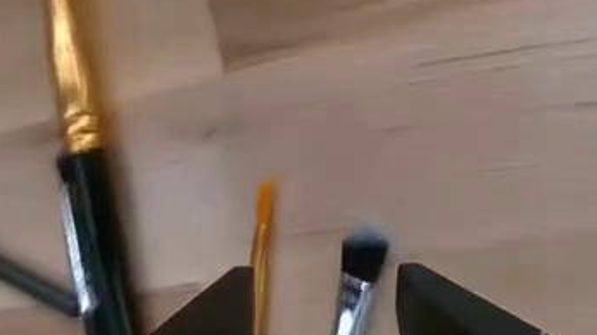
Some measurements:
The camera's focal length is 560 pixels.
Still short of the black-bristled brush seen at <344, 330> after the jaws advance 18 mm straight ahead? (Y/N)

N.

